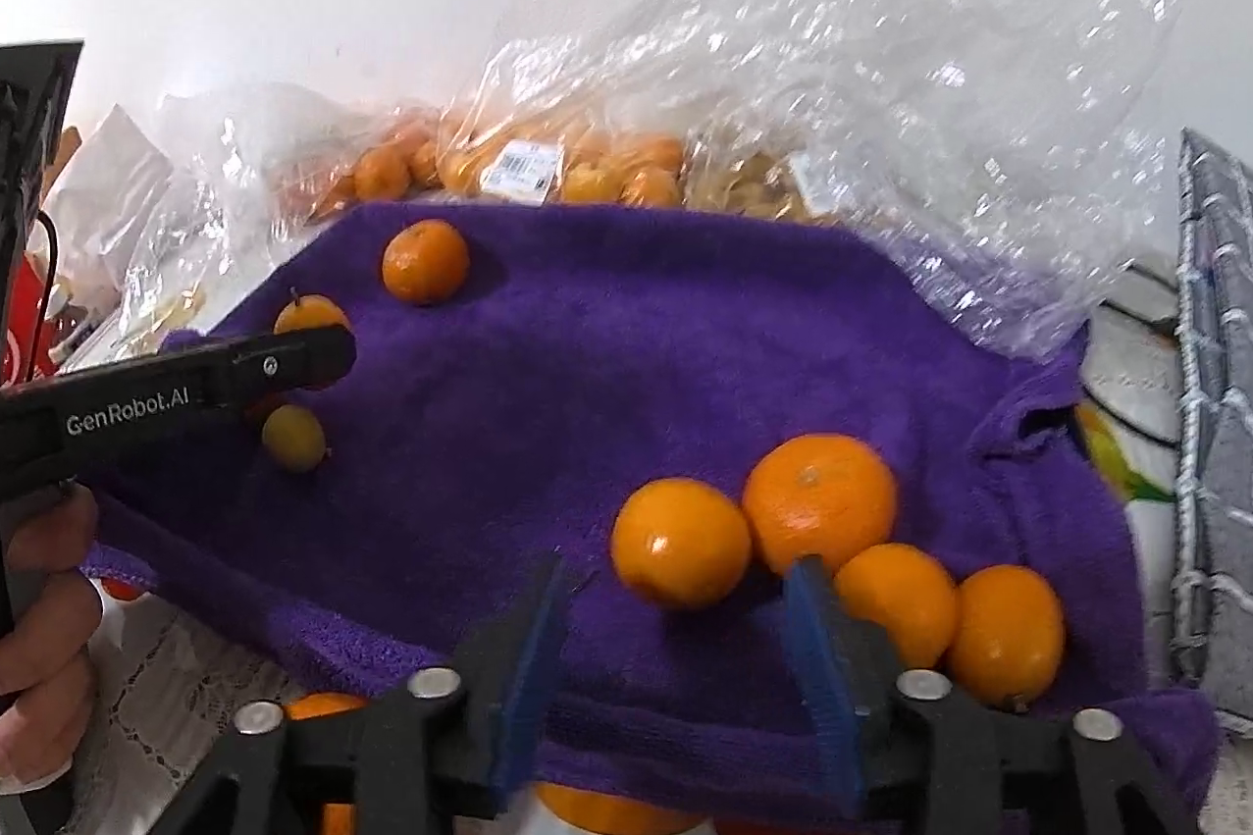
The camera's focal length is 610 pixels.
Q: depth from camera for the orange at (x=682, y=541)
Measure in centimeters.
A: ~13.9 cm
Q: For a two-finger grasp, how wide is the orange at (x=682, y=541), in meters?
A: ~0.034 m
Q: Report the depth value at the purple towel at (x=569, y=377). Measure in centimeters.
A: ~22.1 cm
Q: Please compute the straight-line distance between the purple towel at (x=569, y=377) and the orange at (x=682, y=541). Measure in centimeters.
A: ~10.2 cm
